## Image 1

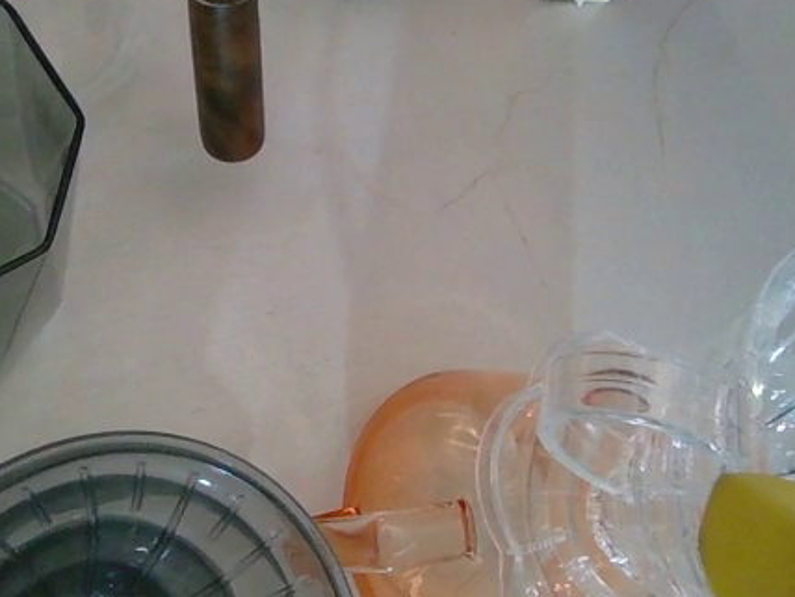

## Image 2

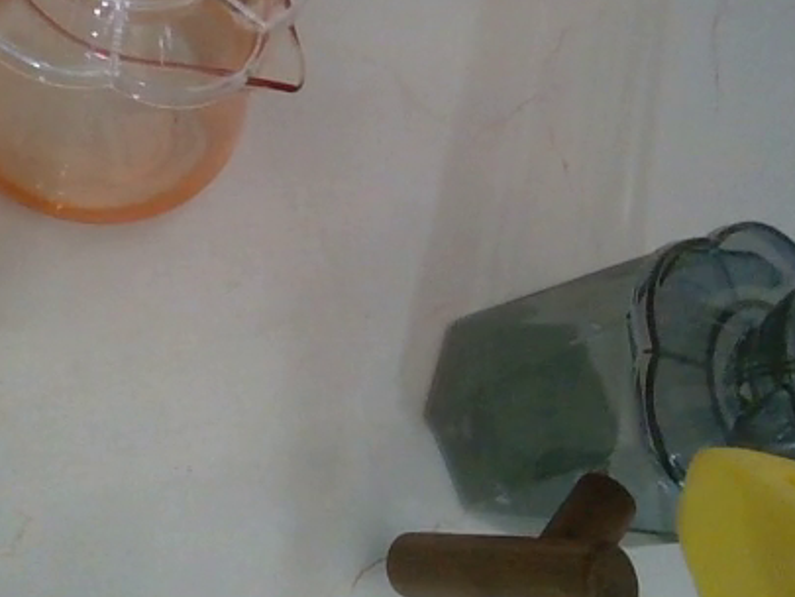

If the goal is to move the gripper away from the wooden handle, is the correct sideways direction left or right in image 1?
right

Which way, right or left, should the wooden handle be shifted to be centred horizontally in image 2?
left

